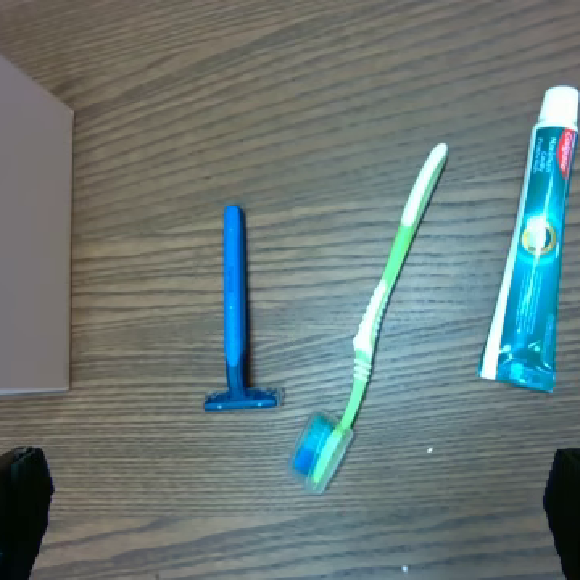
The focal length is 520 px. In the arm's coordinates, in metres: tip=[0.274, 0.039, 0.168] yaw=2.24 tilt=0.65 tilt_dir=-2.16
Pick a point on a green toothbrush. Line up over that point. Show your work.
Green toothbrush: pixel (324, 440)
Where the gripper would land: (371, 419)
Gap right in the image: about -0.022 m
Gap up in the image: about -0.009 m
Image right, in the arm's axes = (cos(yaw), sin(yaw)) = (cos(2.24), sin(2.24)) = (-0.620, 0.784)
Image up, in the arm's axes = (-sin(yaw), cos(yaw)) = (-0.784, -0.620)
Move = gap right * image right + gap up * image up = -0.022 * (-0.620, 0.784) + (-0.009) * (-0.784, -0.620) = (0.021, -0.012) m
Goal = tip + move = (0.274, 0.039) + (0.021, -0.012) = (0.295, 0.027) m
Distance to move = sqrt(0.021^2 + (-0.012)^2) = 0.024 m
Lined up to begin with (within 0.02 m)? 0.024 >= 0.02, so no
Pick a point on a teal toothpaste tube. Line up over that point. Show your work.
Teal toothpaste tube: pixel (517, 356)
Where the gripper would land: (371, 419)
Gap right in the image: about 0.069 m
Gap up in the image: about 0.031 m
Image right, in the arm's axes = (cos(yaw), sin(yaw)) = (cos(2.24), sin(2.24)) = (-0.620, 0.784)
Image up, in the arm's axes = (-sin(yaw), cos(yaw)) = (-0.784, -0.620)
Move = gap right * image right + gap up * image up = 0.069 * (-0.620, 0.784) + 0.031 * (-0.784, -0.620) = (-0.067, 0.035) m
Goal = tip + move = (0.274, 0.039) + (-0.067, 0.035) = (0.207, 0.074) m
Distance to move = sqrt((-0.067)^2 + 0.035^2) = 0.076 m
Lined up to begin with (within 0.02 m)? 0.076 >= 0.02, so no
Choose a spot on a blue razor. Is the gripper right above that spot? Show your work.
Blue razor: pixel (242, 397)
Where the gripper would land: (371, 419)
Gap right in the image: about -0.065 m
Gap up in the image: about 0.011 m
Image right, in the arm's axes = (cos(yaw), sin(yaw)) = (cos(2.24), sin(2.24)) = (-0.620, 0.784)
Image up, in the arm's axes = (-sin(yaw), cos(yaw)) = (-0.784, -0.620)
Move = gap right * image right + gap up * image up = -0.065 * (-0.620, 0.784) + 0.011 * (-0.784, -0.620) = (0.032, -0.058) m
Goal = tip + move = (0.274, 0.039) + (0.032, -0.058) = (0.306, -0.019) m
Distance to move = sqrt(0.032^2 + (-0.058)^2) = 0.066 m
Lined up (within 0.02 m)? 0.066 >= 0.02, so no
